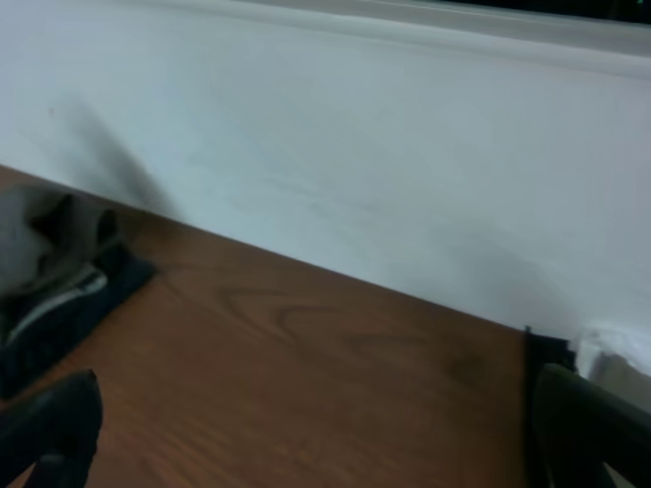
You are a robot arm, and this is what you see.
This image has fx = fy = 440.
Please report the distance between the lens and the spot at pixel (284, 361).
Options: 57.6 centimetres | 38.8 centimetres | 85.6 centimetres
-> 57.6 centimetres
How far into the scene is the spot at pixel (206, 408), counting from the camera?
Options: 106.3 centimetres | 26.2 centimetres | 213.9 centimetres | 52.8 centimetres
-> 52.8 centimetres
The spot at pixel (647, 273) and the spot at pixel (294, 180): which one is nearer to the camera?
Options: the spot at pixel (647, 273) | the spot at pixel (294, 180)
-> the spot at pixel (647, 273)
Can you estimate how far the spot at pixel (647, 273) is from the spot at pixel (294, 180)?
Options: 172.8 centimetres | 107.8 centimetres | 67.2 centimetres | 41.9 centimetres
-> 41.9 centimetres
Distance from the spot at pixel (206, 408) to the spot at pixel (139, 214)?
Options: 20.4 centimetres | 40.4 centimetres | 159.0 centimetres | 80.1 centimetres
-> 40.4 centimetres
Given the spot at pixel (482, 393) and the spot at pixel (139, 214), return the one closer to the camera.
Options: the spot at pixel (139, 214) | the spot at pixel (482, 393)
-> the spot at pixel (482, 393)
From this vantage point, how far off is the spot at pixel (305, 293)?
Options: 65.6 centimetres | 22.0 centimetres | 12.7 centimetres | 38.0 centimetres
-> 65.6 centimetres
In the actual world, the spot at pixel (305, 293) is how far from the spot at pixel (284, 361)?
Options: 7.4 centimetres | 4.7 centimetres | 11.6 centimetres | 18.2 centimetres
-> 11.6 centimetres
